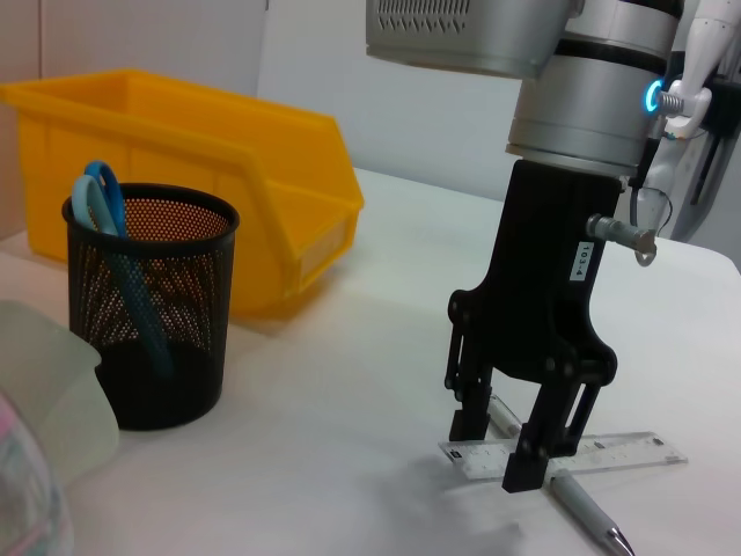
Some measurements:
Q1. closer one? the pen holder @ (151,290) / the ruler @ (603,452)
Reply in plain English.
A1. The pen holder, by the look of it.

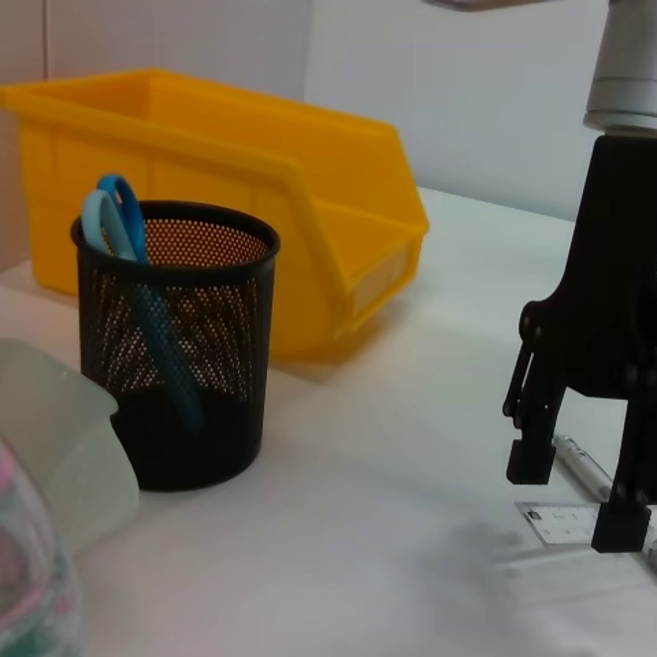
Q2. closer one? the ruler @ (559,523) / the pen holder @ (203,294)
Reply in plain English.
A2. The pen holder, by the look of it.

